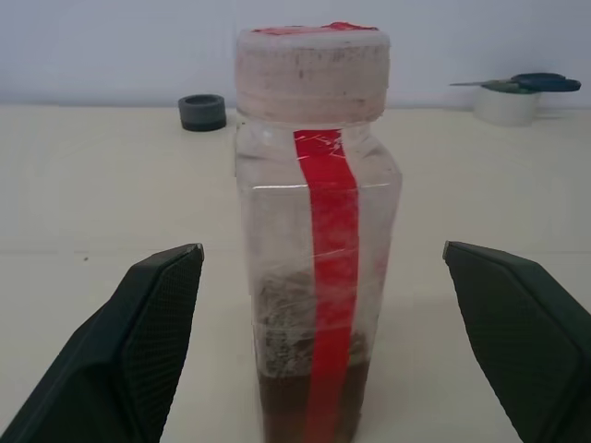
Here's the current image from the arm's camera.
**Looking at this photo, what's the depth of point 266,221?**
Its depth is about 94 mm.

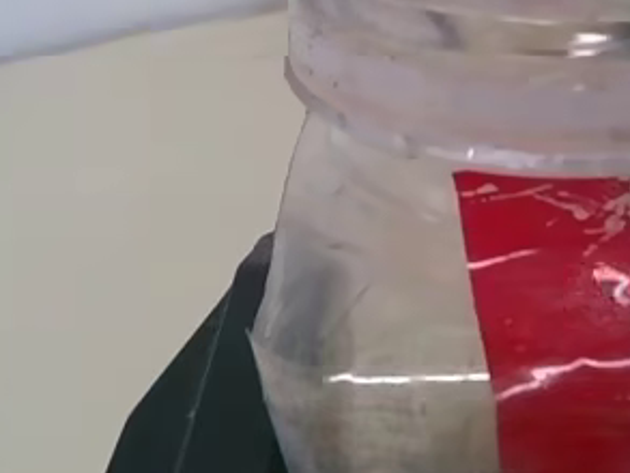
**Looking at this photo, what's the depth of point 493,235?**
Its depth is about 66 mm.

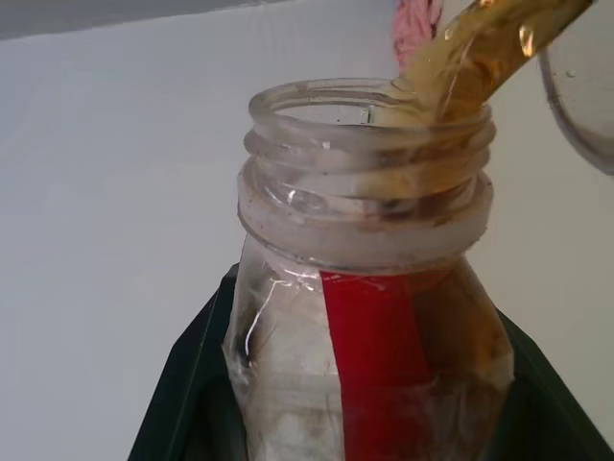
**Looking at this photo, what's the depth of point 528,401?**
Its depth is about 67 mm.

